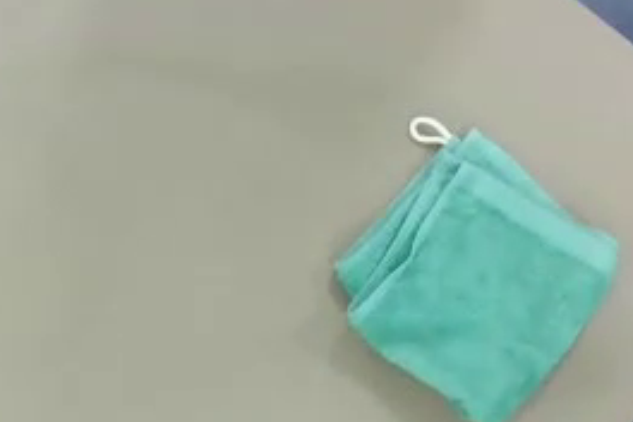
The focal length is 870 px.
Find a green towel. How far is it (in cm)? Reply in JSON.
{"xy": [475, 276], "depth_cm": 64.2}
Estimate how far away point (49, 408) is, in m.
0.65
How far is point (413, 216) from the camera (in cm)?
65.8
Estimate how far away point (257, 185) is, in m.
0.67
